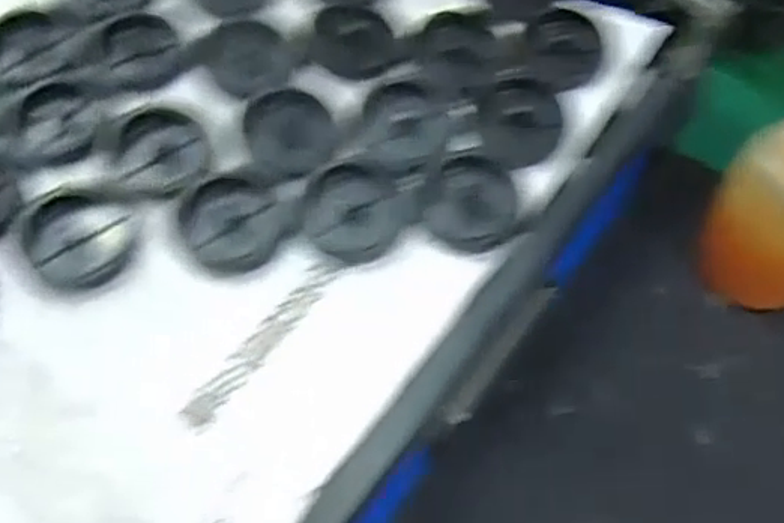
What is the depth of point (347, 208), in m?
0.397
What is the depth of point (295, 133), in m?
0.420
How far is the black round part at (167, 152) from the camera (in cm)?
41.5
